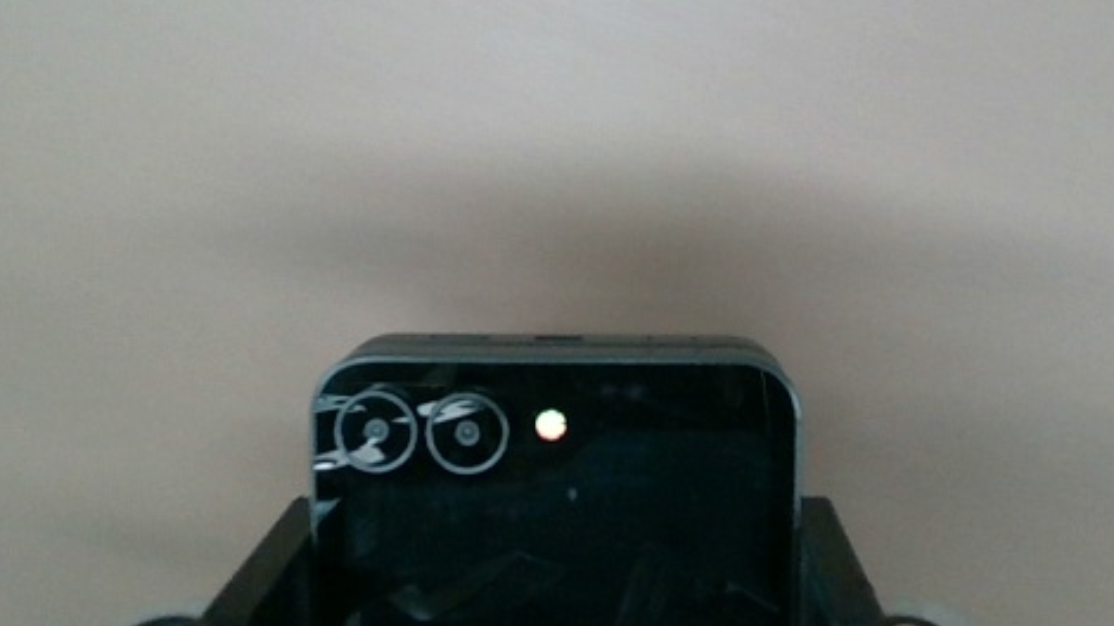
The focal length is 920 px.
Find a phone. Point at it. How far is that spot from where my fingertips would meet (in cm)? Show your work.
Where the fingertips would meet: at (561, 533), depth ≈ 16.4 cm
Phone: at (555, 518), depth ≈ 13.3 cm
Forward = object depth - fingertip depth = 13.3 - 16.4 = -3.1 cm
Right of the fingertips ≈ 0.1 cm
Down from the fingertips ≈ -1.4 cm
Straight-line distance = sqrt(forward^2 + right^2 + down^2) = sqrt((-3.1)^2 + 0.1^2 + (-1.4)^2) = 3.4 cm
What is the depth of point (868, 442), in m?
0.23
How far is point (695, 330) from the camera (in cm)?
22.2
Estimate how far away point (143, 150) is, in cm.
22.1
